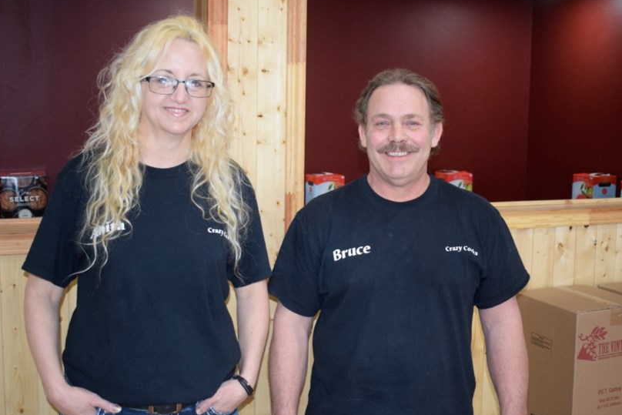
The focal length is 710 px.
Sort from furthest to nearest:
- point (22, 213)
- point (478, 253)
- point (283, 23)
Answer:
point (22, 213) > point (283, 23) > point (478, 253)

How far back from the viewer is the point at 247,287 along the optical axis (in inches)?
62.7

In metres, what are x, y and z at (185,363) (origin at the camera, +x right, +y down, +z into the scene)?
(-0.25, 0.31, 1.40)

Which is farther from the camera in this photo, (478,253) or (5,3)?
(5,3)

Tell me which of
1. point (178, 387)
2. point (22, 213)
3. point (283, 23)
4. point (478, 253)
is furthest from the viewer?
point (22, 213)

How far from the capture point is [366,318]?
1.57m

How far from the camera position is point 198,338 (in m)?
1.42

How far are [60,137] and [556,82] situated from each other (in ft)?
10.8

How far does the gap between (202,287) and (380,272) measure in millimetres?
405

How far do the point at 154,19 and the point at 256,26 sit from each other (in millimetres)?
2050

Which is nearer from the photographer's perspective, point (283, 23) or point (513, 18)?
point (283, 23)

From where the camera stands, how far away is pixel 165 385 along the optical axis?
1387mm

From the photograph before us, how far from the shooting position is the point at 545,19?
5.08m

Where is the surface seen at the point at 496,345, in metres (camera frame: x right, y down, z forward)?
(0.45, 0.33, 1.73)

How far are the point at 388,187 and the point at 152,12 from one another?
9.34 feet

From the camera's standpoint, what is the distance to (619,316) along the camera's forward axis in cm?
245

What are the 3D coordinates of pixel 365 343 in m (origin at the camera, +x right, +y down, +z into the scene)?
(0.12, 0.30, 1.57)

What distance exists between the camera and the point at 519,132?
5.24 metres

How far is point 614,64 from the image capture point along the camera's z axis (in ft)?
14.7

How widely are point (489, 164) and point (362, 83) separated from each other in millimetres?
1183

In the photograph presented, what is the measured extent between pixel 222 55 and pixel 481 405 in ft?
5.21

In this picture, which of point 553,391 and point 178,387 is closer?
point 178,387

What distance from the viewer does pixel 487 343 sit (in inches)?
69.0
